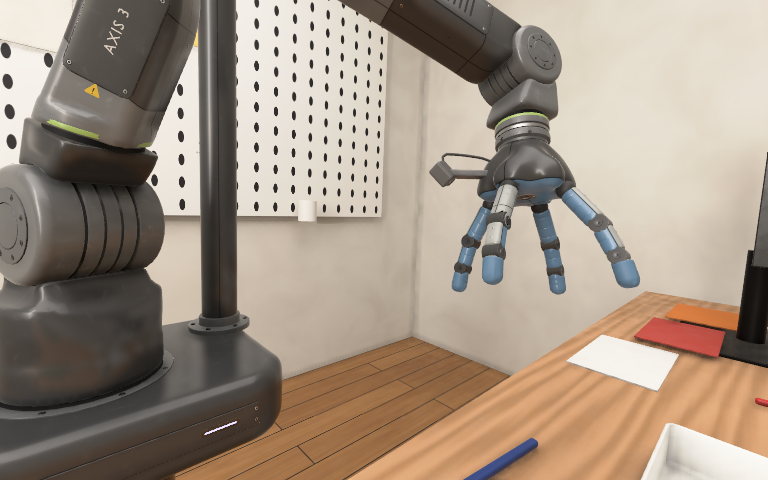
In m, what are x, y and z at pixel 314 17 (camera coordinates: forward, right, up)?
(1.930, -0.385, 1.233)

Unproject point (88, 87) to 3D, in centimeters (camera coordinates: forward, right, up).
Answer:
(30.7, -26.1, 13.4)

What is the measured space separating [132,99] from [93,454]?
314 millimetres

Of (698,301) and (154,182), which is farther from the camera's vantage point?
(154,182)

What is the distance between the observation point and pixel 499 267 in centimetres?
30.5

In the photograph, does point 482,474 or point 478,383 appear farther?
point 478,383

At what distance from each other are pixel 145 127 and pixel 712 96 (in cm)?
206.5

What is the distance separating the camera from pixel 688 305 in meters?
1.165

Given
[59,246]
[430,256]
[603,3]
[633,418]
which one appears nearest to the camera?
[59,246]

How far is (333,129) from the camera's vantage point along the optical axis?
2082 millimetres

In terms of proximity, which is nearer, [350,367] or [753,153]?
[753,153]

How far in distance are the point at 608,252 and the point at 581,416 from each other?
1.112ft

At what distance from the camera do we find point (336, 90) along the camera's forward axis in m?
2.071

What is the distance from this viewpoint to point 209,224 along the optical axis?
520 mm

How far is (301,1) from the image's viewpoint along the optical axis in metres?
1.869

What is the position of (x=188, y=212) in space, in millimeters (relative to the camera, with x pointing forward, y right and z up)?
(1595, -895, 126)

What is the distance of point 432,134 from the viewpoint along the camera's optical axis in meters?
2.602

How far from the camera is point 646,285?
1.685 metres

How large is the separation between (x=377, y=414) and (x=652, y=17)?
2316mm

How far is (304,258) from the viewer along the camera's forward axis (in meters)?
2.082

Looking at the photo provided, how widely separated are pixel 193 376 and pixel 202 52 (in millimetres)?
438

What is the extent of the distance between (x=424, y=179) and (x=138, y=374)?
2451 mm

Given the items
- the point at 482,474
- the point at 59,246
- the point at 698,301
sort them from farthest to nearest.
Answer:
the point at 698,301, the point at 482,474, the point at 59,246
